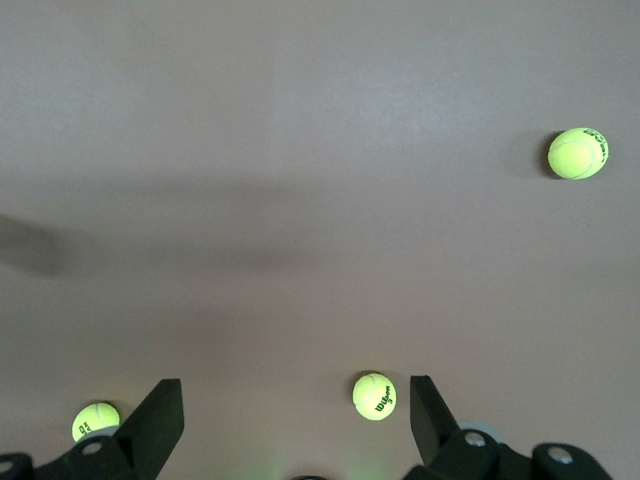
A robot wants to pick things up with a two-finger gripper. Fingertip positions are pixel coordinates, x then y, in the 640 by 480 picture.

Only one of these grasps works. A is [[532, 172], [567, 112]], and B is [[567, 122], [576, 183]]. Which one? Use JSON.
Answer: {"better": "B", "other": "slips"}

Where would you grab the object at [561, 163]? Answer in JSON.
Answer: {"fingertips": [[566, 185], [581, 120]]}

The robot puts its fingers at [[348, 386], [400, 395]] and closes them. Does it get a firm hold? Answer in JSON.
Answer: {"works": true}

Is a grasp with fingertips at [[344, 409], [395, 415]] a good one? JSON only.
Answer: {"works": false, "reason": "slips"}

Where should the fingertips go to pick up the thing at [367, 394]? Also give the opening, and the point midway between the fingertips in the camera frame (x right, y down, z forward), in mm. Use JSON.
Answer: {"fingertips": [[346, 397], [401, 389]], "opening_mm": 86, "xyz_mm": [81, 240, 609]}

